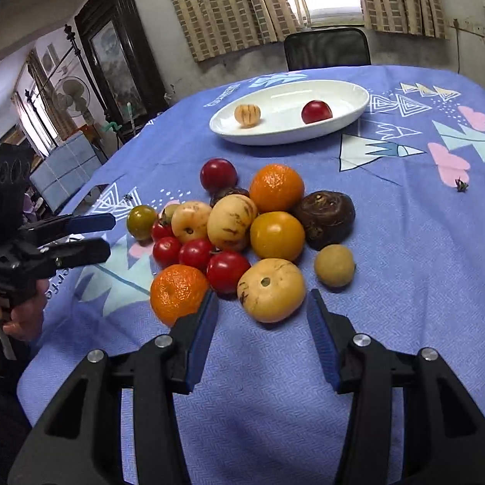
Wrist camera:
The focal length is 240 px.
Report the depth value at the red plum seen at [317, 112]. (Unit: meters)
0.262 m.

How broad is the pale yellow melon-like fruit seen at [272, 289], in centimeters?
4.1 cm.

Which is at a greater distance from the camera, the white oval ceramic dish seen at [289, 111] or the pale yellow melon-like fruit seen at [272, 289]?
The white oval ceramic dish.

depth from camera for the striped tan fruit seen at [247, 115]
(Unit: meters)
0.329 m.

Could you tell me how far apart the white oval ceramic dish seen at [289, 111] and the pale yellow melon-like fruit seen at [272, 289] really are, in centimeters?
33.9 cm.

